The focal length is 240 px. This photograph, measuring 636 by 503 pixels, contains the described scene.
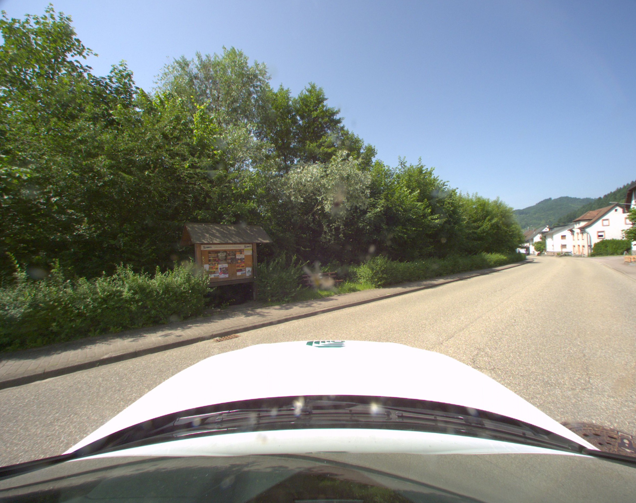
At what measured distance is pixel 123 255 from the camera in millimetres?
6566

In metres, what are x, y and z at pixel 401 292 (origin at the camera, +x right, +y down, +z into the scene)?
(3.38, 1.78, 10.16)

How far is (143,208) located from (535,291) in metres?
14.6

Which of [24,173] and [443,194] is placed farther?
[443,194]

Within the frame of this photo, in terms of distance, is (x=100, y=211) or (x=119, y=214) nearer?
(x=100, y=211)

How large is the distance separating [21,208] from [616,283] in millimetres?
23664

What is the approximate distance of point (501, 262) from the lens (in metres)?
28.0

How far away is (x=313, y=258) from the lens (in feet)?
45.8

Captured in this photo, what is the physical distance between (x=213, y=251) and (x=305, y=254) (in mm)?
6791

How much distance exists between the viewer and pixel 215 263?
764 cm

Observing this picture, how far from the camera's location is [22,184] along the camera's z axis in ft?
17.4

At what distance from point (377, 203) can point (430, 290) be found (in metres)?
5.65

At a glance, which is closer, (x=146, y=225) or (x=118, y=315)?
(x=118, y=315)

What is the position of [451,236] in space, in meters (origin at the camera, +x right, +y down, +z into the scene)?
(11.62, -1.19, 21.48)

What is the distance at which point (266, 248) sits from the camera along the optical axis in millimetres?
12634

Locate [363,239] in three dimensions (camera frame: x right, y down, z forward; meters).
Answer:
(2.38, -0.62, 13.86)

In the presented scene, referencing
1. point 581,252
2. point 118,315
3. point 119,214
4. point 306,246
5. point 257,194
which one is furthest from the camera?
point 581,252

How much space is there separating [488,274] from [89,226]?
925 inches

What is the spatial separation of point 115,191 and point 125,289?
3.86 meters

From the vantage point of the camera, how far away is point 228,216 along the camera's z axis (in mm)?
8346

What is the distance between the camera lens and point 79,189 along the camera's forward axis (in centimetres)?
618

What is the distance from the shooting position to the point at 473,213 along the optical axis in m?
31.8

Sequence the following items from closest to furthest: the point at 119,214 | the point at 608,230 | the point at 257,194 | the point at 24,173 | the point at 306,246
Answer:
the point at 24,173 < the point at 119,214 < the point at 257,194 < the point at 306,246 < the point at 608,230
